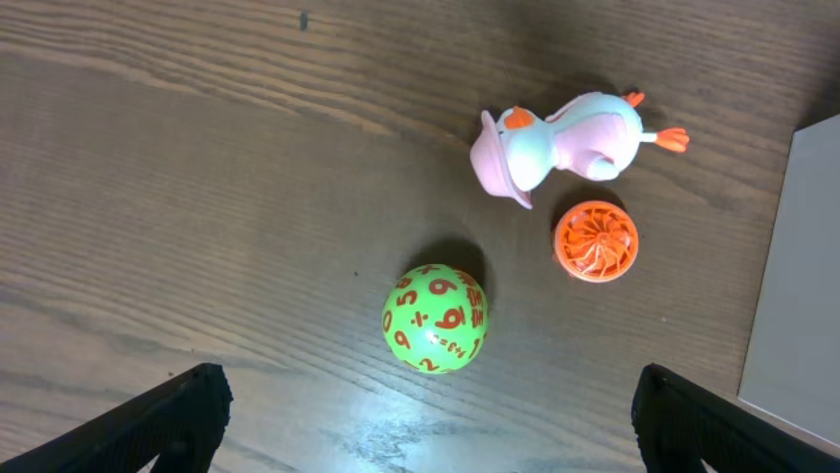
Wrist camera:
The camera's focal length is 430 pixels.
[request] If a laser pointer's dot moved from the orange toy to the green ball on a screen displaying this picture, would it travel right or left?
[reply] Left.
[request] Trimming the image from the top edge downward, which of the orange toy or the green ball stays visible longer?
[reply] The green ball.
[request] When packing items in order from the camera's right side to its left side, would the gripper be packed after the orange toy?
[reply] Yes.
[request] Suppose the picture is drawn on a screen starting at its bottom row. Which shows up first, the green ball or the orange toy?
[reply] The green ball.
